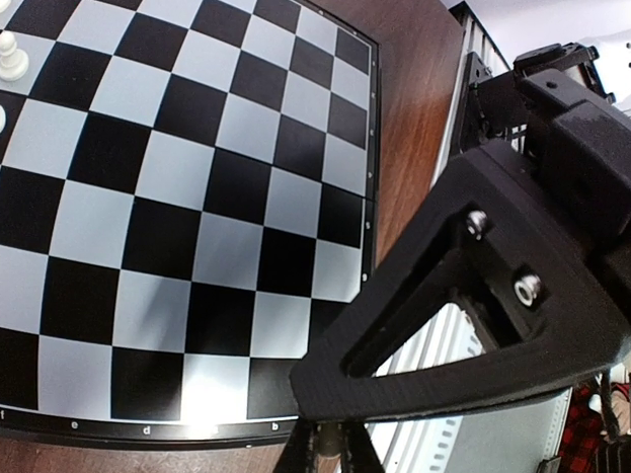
**From where the camera sits, does pixel (97, 438) lie nearer than pixel (442, 346)? Return a boolean.**
true

**How far does the camera sit from pixel (41, 150), in inches?**
4.3 inches

**What's the 3D distance pixel (211, 130) to pixel (97, 438), in inches?**
5.9 inches

**Give me the range from the camera to pixel (397, 390). Answer in inches.**
2.7 inches

**Can you tell me whether pixel (185, 397) or pixel (308, 454) is closer to the camera?**
pixel (308, 454)

**Estimate depth: pixel (211, 130). Answer in inches.**
6.1 inches

**What's the straight distance from pixel (308, 454) over to pixel (397, 390), in inches?**
1.0 inches

